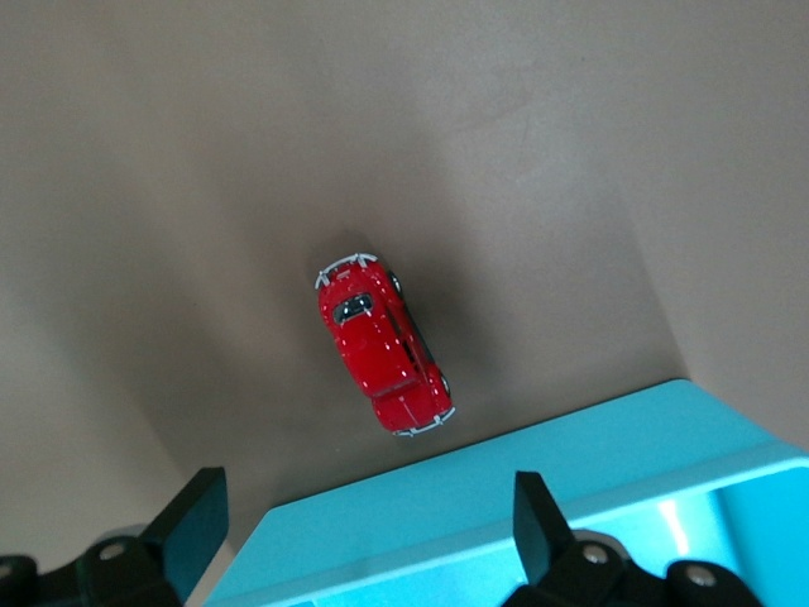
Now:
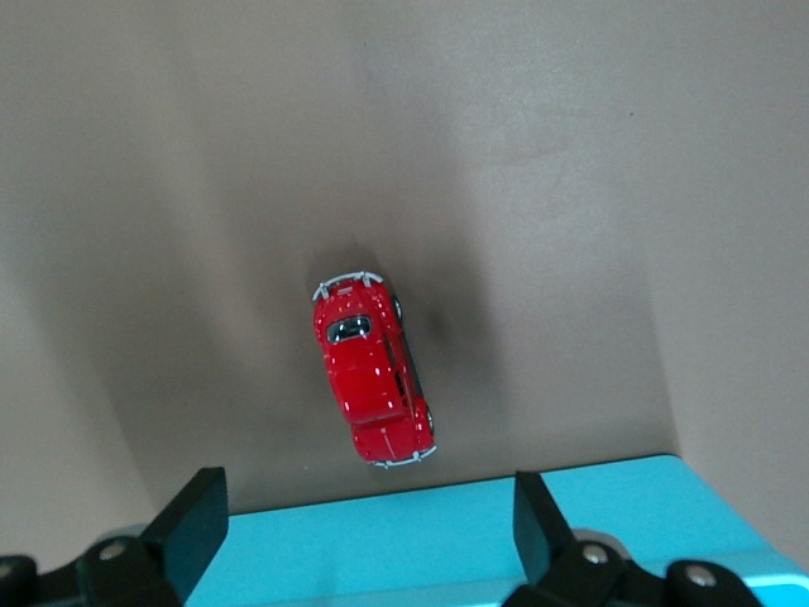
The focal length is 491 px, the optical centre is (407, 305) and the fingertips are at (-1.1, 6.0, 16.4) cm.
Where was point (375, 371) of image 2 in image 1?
[385, 346]
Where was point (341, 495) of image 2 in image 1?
[375, 469]
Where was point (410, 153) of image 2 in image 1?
[381, 135]
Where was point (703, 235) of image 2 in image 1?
[673, 162]
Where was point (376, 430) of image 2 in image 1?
[394, 400]
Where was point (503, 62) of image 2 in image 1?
[453, 33]
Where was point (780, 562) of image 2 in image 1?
[787, 449]
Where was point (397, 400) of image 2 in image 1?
[409, 368]
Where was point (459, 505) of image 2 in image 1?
[486, 460]
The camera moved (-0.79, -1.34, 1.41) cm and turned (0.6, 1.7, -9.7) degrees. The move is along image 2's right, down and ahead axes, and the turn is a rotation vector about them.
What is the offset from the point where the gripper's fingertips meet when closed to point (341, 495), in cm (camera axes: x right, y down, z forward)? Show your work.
In image 1: (375, 469)
Lens distortion: small
With the camera's turn undone = (375, 469) rotated by (-0.6, -1.7, 9.7) degrees = (332, 466)
Disparity in y = 466 − 495 = -29 px
Pixels from centre = 466 − 305 = 161 px
Depth = (focal length × move down − pixels from centre × move ahead) ÷ disparity = (491 × (-1.34) − 161 × 1.41) ÷ (-29) = (-657.94 − 227.01) ÷ (-29) = -884.95 ÷ (-29) = 30.5 cm
Right of the camera = (x − centre x) × depth ÷ focal length = (341 − 407) × 30.5 ÷ 491 = -4.1 cm
Down from the camera = (y − centre y) × depth ÷ focal length = (495 − 305) × 30.5 ÷ 491 = 11.8 cm
From the fingertips = (right, down, depth) − fingertips = (-4.1, 11.8, 30.5) − (-1.1, 6.0, 16.4) = (-3.0, 5.8, 14.1) cm
Would closing now pinch that exact spot? no
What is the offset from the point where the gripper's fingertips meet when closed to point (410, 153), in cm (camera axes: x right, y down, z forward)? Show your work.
In image 1: (381, 135)
Lens distortion: small
With the camera's turn undone = (381, 135) rotated by (-0.6, -1.7, 9.7) degrees = (395, 137)
Disparity in y = 137 − 153 = -16 px
Pixels from centre = 137 − 305 = -168 px
Depth = (focal length × move down − pixels from centre × move ahead) ÷ disparity = (491 × (-1.34) − (-168) × 1.41) ÷ (-16) = (-657.94 − (-236.88)) ÷ (-16) = -421.06 ÷ (-16) = 26.3 cm
Right of the camera = (x − centre x) × depth ÷ focal length = (410 − 407) × 26.3 ÷ 491 = 0.2 cm
Down from the camera = (y − centre y) × depth ÷ focal length = (153 − 305) × 26.3 ÷ 491 = -8.1 cm
From the fingertips = (right, down, depth) − fingertips = (0.2, -8.1, 26.3) − (-1.1, 6.0, 16.4) = (1.3, -14.1, 9.9) cm
Would closing now pinch that exact spot? no
